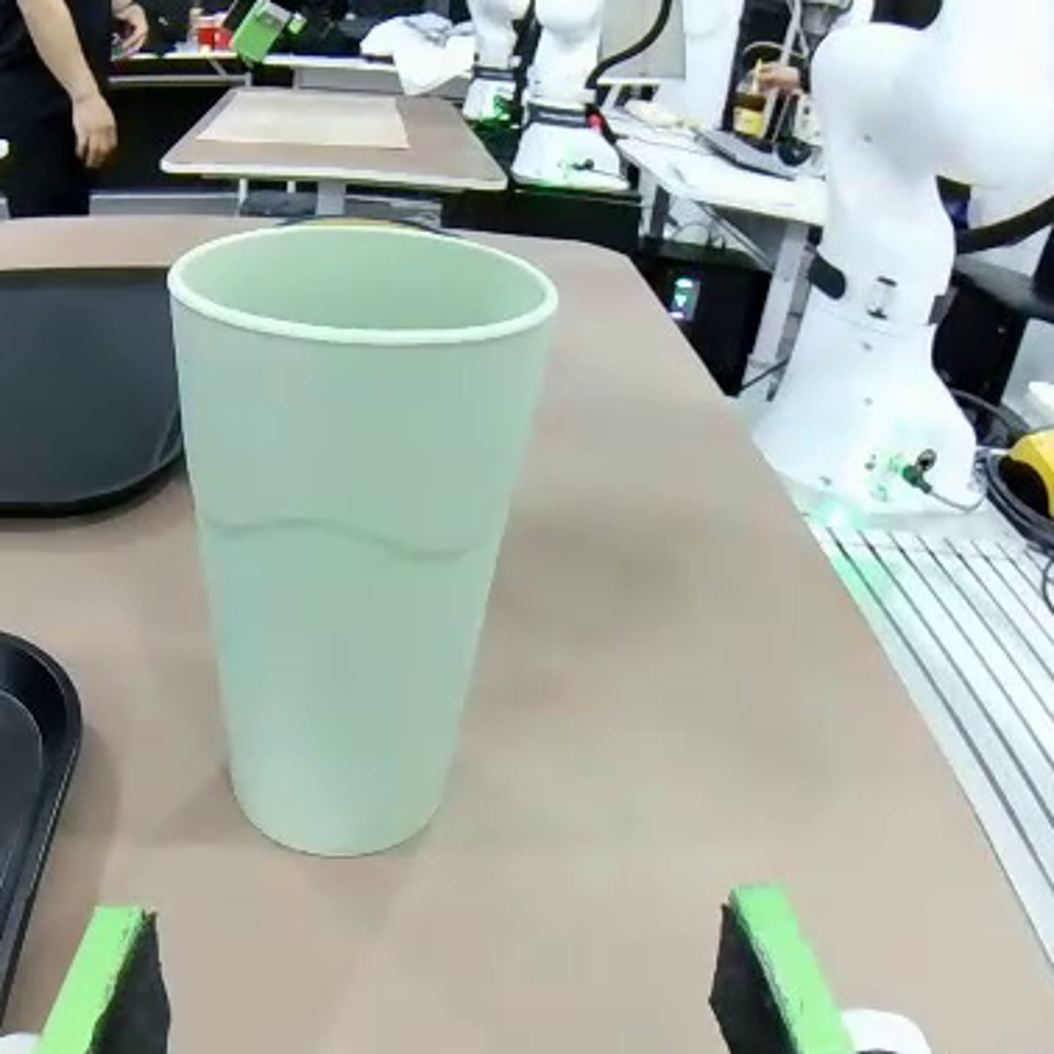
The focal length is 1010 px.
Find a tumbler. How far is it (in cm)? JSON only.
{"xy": [361, 545], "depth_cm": 21.3}
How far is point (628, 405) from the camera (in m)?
0.572
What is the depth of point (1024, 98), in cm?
56.4
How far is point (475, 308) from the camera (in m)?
0.245
